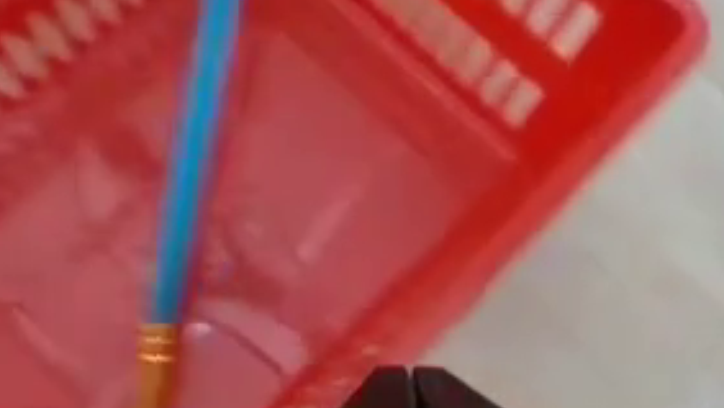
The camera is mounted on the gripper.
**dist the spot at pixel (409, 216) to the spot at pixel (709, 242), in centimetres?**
7.2 cm

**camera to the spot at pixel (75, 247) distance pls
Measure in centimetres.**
17.6 cm

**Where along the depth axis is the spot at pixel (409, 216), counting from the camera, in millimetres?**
187 mm

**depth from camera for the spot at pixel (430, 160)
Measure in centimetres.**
19.2 cm

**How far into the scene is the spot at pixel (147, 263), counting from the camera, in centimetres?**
17.7 cm

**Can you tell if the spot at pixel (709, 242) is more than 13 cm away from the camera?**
yes

